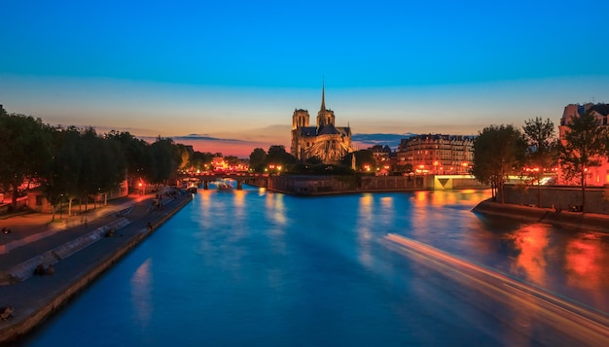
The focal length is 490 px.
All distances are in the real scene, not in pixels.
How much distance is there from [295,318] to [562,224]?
106 feet

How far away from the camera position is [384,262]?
28.6 m

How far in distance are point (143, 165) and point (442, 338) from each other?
55.1m

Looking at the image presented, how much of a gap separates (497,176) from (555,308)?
3477cm

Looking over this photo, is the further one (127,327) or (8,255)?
(8,255)

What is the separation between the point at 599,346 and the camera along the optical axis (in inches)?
592

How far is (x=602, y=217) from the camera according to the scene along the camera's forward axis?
37906 millimetres

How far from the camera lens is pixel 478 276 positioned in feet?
79.7

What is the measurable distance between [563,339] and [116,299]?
16.5 meters

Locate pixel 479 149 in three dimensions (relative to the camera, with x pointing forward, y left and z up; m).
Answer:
(53.50, -19.16, 2.67)

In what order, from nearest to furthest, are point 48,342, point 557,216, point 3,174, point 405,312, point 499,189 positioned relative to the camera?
1. point 48,342
2. point 405,312
3. point 3,174
4. point 557,216
5. point 499,189

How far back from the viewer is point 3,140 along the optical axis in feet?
110

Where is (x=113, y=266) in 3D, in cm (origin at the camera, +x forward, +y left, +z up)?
(2484, 974, -476)

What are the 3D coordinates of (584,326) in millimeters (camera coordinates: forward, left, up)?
(16844, -9662, -5276)

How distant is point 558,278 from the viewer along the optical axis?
77.3ft

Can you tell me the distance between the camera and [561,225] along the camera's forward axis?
4141 cm

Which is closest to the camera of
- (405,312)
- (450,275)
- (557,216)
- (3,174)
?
(405,312)

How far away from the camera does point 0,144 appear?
32281mm

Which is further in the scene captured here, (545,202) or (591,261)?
(545,202)

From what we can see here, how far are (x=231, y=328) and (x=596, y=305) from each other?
14024 mm

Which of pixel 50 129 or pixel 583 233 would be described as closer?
pixel 583 233

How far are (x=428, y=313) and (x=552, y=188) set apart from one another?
33.7 meters

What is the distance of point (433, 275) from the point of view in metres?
24.8
